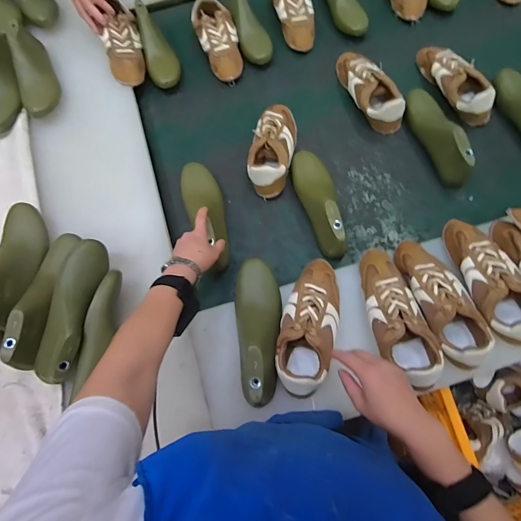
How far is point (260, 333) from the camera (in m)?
0.522
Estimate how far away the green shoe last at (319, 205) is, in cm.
68.7
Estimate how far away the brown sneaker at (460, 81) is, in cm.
76.8
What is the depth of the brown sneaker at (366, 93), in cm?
77.2
